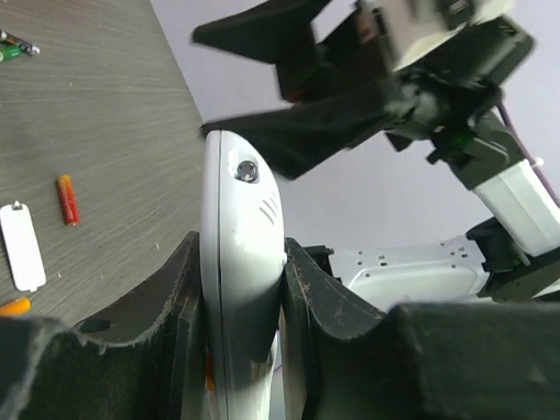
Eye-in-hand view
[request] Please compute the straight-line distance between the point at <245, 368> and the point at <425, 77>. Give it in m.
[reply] 0.302 meters
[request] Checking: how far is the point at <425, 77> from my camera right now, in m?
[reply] 0.341 meters or so.
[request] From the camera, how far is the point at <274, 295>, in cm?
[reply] Around 10.1 centimeters.
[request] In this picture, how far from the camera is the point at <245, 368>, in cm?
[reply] I'd estimate 10.4 centimeters.
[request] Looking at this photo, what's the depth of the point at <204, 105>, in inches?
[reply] It's about 31.7 inches away.
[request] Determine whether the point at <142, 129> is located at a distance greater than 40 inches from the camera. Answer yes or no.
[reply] no
